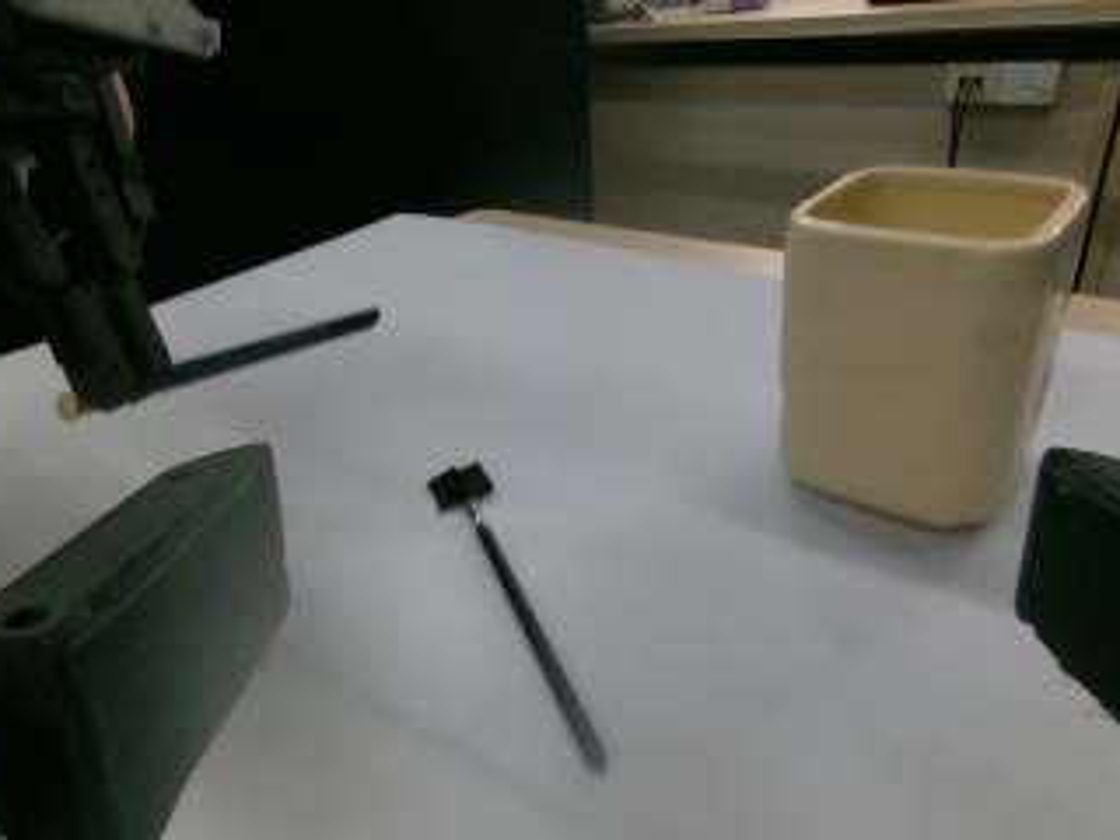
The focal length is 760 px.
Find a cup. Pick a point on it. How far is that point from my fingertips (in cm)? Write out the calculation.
Where the fingertips would meet: at (640, 462), depth ≈ 11.2 cm
Cup: at (929, 341), depth ≈ 23.7 cm
Forward = object depth - fingertip depth = 23.7 - 11.2 = 12.5 cm
Right of the fingertips ≈ 10.0 cm
Down from the fingertips ≈ -3.0 cm
Distance = √(forward² + right² + down²) = √(12.5² + 10.0² + (-3.0)²) = 16.3 cm
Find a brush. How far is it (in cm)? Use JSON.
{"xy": [530, 631], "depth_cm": 25.1}
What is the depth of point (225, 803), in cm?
21.1
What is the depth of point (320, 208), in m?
1.061
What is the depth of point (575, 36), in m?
1.378
